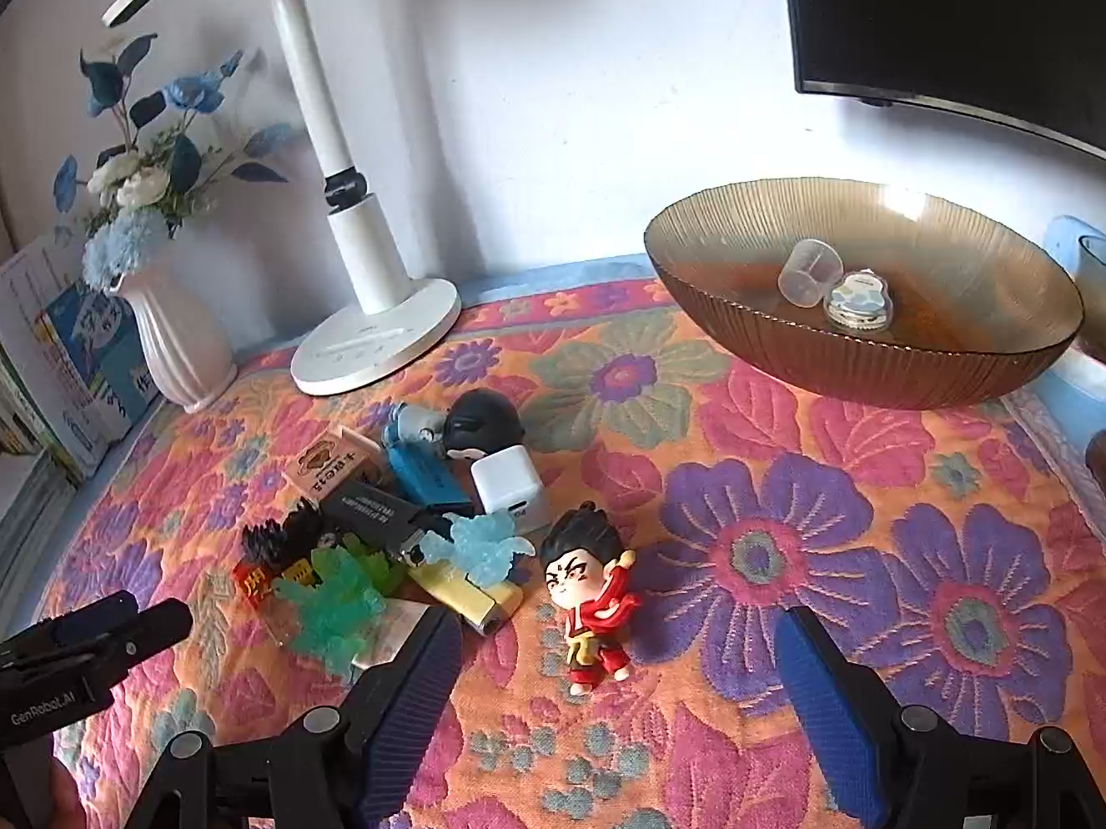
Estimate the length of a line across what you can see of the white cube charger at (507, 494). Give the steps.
Actual size ≈ 2.6 cm
Edges: (482, 504), (540, 481)
Apparent size = √((540 − 482)² + (504 − 481)²) = 62 px
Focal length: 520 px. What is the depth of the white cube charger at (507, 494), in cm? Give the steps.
Distance = focal length × actual size / apparent size = 520 × 2.6 / 62 = 21.8 cm
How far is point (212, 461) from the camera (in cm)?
31.1
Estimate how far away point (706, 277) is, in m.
0.318
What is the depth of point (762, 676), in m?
0.159
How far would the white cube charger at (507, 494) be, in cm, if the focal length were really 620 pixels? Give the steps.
Distance = focal length × actual size / apparent size = 620 × 2.6 / 62 = 26.0 cm
